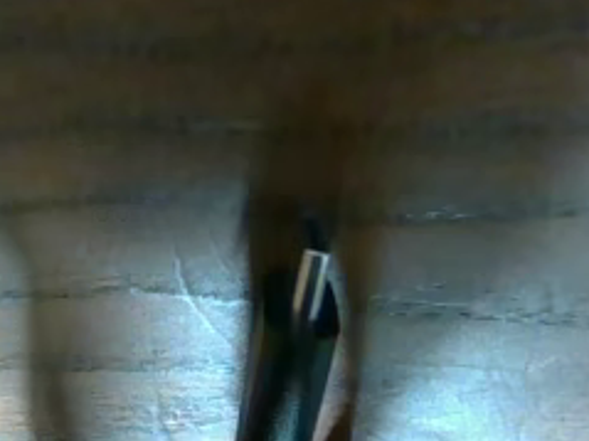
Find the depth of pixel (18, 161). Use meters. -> I'd say 0.069 m.
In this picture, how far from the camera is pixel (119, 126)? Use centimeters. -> 6.7 cm or so.
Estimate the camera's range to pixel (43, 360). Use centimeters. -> Depth: 8.4 cm.
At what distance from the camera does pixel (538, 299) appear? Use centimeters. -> The depth is 7.9 cm.
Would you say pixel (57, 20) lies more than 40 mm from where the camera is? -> yes
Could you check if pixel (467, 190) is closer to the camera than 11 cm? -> yes
